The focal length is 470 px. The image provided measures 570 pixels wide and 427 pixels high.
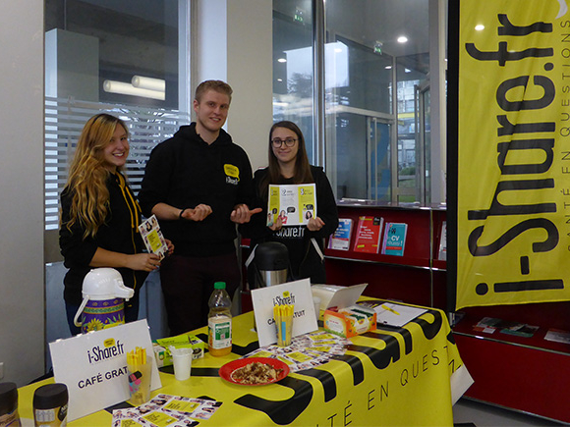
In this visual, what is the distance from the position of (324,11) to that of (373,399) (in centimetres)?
428

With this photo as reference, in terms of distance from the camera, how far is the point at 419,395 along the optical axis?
1835 millimetres

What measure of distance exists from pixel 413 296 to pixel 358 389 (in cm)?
213

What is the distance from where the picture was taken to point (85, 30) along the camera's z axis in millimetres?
3124

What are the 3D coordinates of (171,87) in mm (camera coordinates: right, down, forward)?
(-889, -986, 3688)

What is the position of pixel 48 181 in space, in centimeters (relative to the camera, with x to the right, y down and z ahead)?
(-143, -20, 286)

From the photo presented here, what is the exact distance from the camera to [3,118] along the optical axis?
2434 mm

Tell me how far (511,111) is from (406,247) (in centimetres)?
111

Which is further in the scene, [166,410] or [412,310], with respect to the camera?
[412,310]

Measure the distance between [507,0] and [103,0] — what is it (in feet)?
8.59

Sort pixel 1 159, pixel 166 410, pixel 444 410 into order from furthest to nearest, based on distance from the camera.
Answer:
pixel 1 159, pixel 444 410, pixel 166 410

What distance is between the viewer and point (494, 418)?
8.84ft

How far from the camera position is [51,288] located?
291 cm

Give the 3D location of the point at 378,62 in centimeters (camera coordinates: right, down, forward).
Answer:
(98, -157, 486)

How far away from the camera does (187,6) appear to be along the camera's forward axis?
381 cm

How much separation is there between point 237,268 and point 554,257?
1811 mm

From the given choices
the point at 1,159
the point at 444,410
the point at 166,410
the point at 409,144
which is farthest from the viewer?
the point at 409,144

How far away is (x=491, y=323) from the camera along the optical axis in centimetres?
305

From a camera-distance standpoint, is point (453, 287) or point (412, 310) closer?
point (412, 310)

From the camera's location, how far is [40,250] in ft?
8.58

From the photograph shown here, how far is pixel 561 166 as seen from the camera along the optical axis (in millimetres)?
2629

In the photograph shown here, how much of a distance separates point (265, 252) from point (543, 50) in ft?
6.77

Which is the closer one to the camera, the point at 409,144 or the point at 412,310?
the point at 412,310
